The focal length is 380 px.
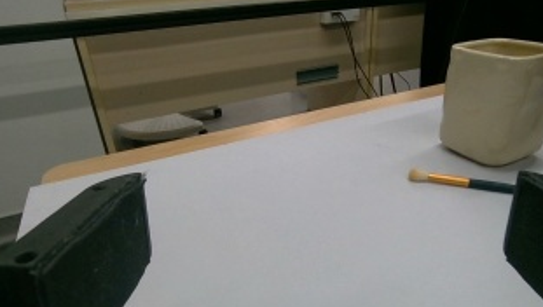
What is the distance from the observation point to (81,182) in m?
0.387

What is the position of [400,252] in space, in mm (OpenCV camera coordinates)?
(91, 70, 262)

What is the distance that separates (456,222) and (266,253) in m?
0.151

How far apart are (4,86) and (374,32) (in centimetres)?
142.5

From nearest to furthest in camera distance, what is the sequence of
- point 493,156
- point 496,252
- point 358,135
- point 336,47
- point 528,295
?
point 528,295 → point 496,252 → point 493,156 → point 358,135 → point 336,47

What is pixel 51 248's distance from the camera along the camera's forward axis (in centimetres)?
6.2

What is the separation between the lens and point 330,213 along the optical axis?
0.311 metres

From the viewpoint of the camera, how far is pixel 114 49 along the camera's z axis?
1.313m

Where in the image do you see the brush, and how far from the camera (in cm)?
(461, 184), 33.3 cm

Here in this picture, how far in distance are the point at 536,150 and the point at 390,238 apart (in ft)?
0.686

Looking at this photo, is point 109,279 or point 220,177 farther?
point 220,177

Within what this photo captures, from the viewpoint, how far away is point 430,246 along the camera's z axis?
26.5 cm

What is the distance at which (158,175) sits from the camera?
0.393m

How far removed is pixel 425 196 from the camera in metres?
0.325

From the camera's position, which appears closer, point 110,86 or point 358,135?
point 358,135

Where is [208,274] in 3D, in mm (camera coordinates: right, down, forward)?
(-42, 82, 255)

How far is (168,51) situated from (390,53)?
1.023 meters

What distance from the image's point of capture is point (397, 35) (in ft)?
5.779

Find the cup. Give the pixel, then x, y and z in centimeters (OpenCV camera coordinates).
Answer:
(501, 100), at (20.4, -4.7, 32.8)
